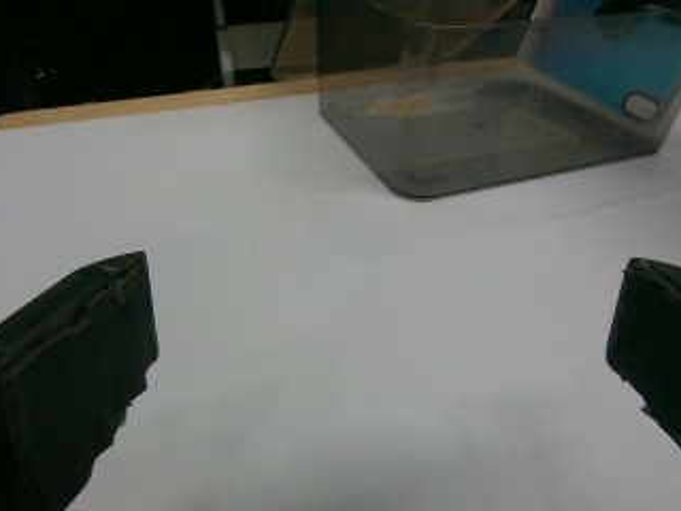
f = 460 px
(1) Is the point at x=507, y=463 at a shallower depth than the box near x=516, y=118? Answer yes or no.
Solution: Yes
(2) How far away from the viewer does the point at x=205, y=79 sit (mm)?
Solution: The point at x=205, y=79 sits about 1624 millimetres away.
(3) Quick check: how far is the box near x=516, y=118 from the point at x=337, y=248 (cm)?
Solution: My estimate is 13 centimetres.
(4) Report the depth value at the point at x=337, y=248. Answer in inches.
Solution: 10 inches or so.
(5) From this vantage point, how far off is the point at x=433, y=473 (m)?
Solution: Roughly 0.15 metres from the viewpoint.
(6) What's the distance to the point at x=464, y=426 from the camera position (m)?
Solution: Around 0.17 metres.
